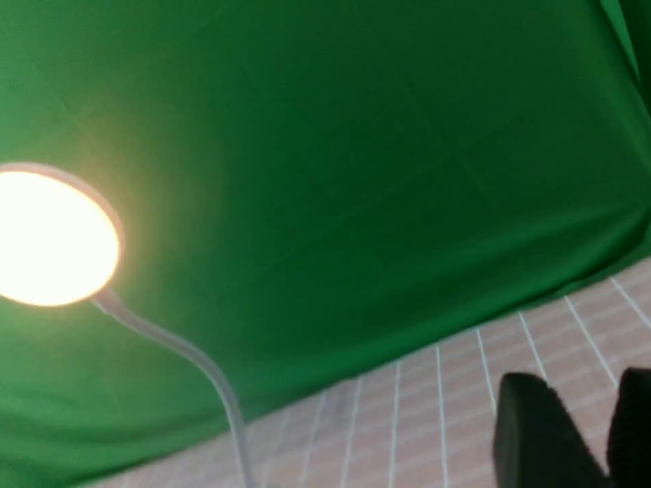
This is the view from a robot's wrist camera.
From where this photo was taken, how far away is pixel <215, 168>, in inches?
22.8 inches.
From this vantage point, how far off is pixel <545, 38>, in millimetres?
512 millimetres.
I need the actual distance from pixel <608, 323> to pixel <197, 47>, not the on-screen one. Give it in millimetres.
415 millimetres.
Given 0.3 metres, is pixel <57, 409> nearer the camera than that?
No.
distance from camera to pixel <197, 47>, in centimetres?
54.3 centimetres.
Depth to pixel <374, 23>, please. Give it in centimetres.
52.1 centimetres.
